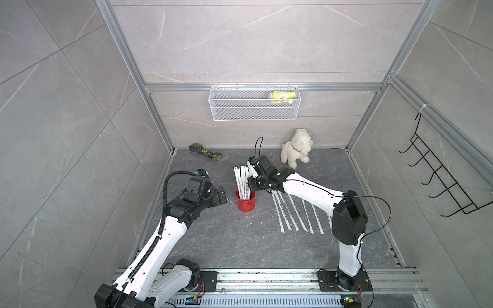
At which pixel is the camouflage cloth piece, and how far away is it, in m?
(197, 148), 1.179 m
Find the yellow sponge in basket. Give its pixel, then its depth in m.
(277, 98), 0.867 m
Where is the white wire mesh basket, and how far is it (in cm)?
(267, 101), 91.8 cm
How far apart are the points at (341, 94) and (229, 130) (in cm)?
65.7
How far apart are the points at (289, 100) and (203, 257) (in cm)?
81.7
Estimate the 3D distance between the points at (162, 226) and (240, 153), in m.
0.786
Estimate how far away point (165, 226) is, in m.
0.487
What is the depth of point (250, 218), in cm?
92.7
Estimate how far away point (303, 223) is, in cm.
90.3
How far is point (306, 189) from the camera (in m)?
0.568
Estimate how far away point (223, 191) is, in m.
0.706
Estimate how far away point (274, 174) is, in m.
0.652
